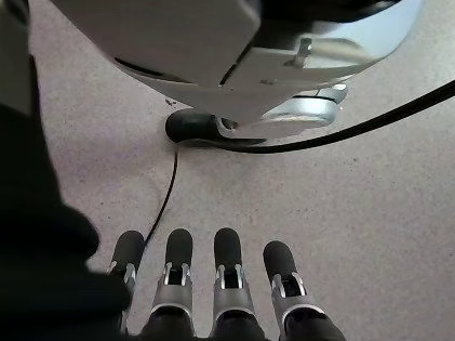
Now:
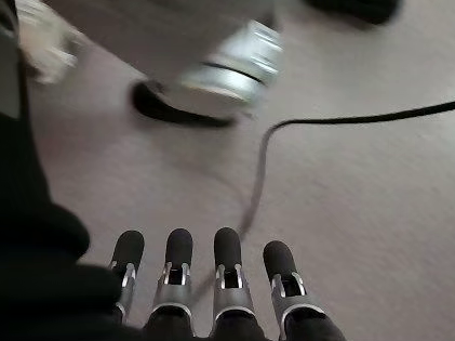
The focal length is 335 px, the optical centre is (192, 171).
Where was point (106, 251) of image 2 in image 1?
hidden
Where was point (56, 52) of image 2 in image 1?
out of view
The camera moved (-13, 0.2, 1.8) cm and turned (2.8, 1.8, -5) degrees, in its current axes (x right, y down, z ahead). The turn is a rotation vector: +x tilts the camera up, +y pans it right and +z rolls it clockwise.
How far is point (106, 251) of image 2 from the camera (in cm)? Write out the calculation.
Match in image 1: hidden, so can't triangulate
Depth by eye ≈ 59.5 cm
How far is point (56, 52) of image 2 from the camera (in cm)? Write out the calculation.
Match in image 1: out of view, so can't triangulate
Depth by eye ≈ 57.4 cm
